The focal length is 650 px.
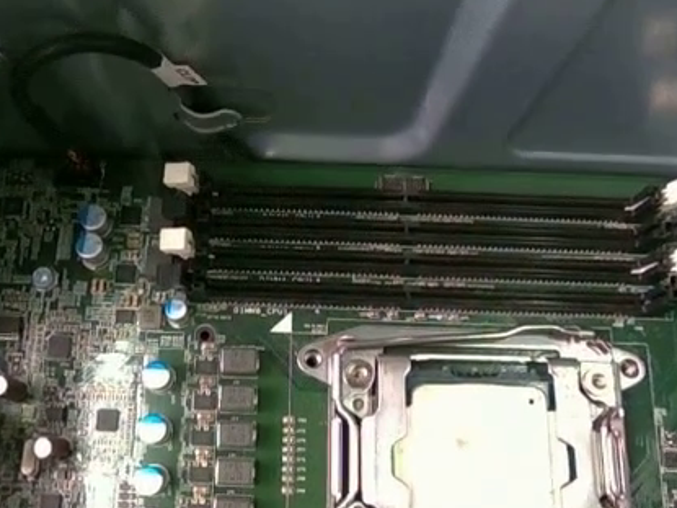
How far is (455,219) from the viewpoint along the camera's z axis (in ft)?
0.676

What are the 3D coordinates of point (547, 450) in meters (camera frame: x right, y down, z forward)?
(0.057, 0.054, 0.181)

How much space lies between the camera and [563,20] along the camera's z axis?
5.94 inches

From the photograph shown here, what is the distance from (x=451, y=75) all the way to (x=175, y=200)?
81mm

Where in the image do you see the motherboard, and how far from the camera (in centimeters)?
[61,396], 17.8 centimeters

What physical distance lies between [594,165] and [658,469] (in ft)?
0.306

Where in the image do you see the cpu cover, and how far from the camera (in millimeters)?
(599,461), 183 millimeters

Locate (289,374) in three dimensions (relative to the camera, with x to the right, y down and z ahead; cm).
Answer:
(-1.4, 3.5, 18.7)

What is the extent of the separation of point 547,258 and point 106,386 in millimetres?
138

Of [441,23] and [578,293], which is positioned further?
[578,293]

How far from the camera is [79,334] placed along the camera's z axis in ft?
0.603

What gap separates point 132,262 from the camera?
0.632 feet

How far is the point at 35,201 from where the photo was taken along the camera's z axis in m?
0.195

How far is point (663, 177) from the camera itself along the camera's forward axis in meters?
0.220

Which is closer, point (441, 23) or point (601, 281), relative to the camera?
point (441, 23)

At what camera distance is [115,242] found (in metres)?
0.194

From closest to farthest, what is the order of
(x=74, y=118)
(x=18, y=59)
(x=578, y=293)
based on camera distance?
(x=18, y=59)
(x=74, y=118)
(x=578, y=293)

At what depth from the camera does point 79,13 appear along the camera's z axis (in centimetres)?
14.5

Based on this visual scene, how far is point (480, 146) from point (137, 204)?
4.19 inches
